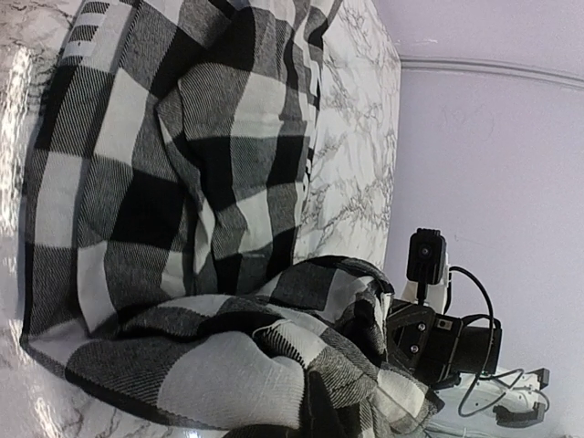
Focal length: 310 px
Between the spot at x=267, y=36 and the spot at x=516, y=394, which is further from where the shot was taken?

the spot at x=516, y=394

Between the spot at x=132, y=101 and the spot at x=529, y=276, which is further from where the shot was taken?

the spot at x=529, y=276

Between the spot at x=450, y=13 and the spot at x=446, y=181, which is further from where the shot was taken?

the spot at x=446, y=181

camera to the spot at x=372, y=11 distance pls
Round it.

0.44 m

Can you estimate how far the spot at x=132, y=101 is from the spot at x=516, y=394? Round it.

0.57 m

